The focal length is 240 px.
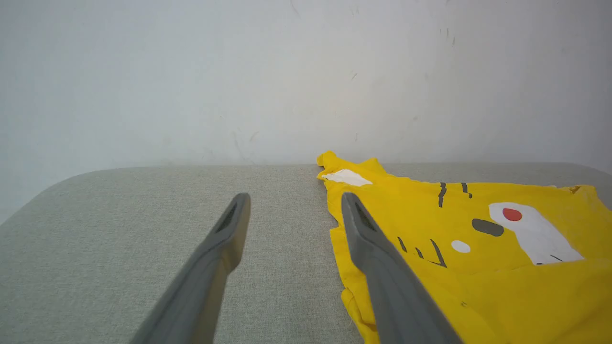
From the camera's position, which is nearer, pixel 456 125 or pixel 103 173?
pixel 103 173

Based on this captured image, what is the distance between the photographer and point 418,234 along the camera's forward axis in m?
0.260

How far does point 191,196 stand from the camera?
0.319 meters

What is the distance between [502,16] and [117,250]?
677mm

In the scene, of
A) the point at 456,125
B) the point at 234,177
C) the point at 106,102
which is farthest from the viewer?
the point at 456,125

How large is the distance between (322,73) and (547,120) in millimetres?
559

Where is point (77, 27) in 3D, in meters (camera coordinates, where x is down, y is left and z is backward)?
(-0.226, 0.372, -0.367)

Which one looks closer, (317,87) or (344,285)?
(344,285)

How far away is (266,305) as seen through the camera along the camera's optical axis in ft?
0.626

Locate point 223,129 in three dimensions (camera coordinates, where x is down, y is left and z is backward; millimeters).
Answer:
(-74, 167, -487)

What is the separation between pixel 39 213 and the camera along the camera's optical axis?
0.291 meters

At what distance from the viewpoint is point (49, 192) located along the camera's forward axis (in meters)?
0.335

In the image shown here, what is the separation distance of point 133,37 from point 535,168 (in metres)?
0.731

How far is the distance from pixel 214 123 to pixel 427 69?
432 mm

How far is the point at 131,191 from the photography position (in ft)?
1.082

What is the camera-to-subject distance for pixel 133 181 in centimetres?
35.7

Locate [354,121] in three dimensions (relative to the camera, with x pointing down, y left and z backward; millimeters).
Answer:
(-92, -104, -500)

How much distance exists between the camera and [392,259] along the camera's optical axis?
6.8 cm

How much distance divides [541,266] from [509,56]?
0.429m

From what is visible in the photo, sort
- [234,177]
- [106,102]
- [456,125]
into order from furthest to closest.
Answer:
[456,125] → [106,102] → [234,177]

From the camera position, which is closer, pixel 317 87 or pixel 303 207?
pixel 303 207

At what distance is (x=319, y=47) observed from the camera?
415mm

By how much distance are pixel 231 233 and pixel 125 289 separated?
19.9 cm
